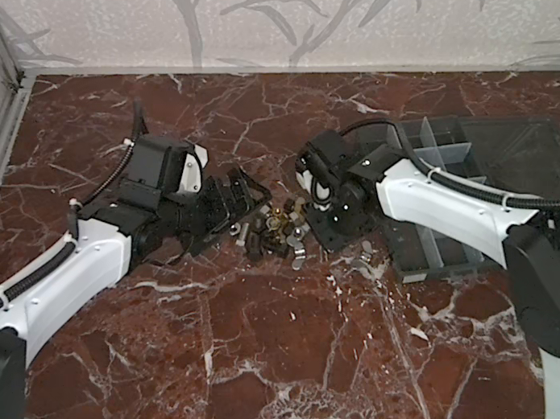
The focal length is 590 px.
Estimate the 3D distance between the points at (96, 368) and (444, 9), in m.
0.894
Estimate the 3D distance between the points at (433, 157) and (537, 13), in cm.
39.2
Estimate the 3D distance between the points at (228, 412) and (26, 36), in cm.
82.1
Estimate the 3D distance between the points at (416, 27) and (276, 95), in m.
0.318
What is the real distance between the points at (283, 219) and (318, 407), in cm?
29.8
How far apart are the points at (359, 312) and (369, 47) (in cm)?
56.6
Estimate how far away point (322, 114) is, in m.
1.175
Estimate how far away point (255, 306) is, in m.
0.922
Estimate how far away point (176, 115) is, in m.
1.176
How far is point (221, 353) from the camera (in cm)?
87.5
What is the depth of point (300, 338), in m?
0.887
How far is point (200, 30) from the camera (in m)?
1.208
